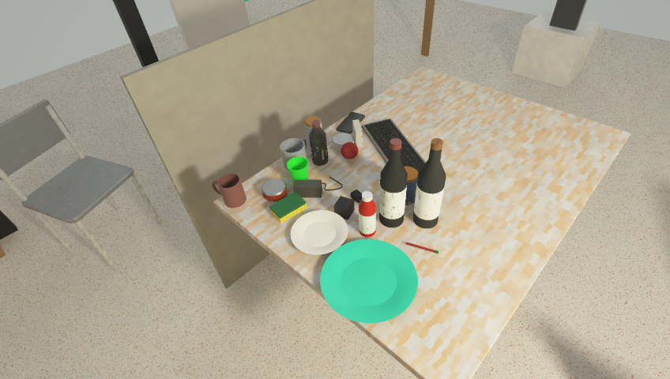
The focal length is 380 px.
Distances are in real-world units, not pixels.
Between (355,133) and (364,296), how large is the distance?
65.2 cm

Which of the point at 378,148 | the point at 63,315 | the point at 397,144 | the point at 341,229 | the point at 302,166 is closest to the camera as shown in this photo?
the point at 397,144

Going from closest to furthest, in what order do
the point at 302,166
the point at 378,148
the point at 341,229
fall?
1. the point at 341,229
2. the point at 302,166
3. the point at 378,148

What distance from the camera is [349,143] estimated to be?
4.545 feet

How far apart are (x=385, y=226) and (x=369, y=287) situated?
0.736 feet

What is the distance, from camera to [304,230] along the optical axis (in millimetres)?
1169

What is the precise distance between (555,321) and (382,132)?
128.4 centimetres

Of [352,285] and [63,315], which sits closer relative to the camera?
[352,285]

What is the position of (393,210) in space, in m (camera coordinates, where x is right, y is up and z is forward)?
(0.171, -0.061, 1.103)

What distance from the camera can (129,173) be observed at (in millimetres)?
2148

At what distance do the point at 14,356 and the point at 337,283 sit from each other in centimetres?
191.7

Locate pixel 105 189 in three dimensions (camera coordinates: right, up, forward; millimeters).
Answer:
(-1257, 2, 2057)

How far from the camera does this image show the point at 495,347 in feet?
5.763

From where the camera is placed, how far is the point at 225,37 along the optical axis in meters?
1.408

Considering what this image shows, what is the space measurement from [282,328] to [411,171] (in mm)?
1160

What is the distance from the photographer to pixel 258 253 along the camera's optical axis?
2.151 m

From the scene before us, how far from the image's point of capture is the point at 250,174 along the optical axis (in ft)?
5.982

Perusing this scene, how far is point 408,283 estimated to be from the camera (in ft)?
3.276

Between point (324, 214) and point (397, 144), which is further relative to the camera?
point (324, 214)

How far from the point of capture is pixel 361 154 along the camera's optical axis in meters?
1.428

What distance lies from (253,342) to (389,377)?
677mm

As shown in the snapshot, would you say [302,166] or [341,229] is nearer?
[341,229]

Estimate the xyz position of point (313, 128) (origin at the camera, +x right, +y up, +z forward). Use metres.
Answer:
(-0.076, 0.213, 1.308)
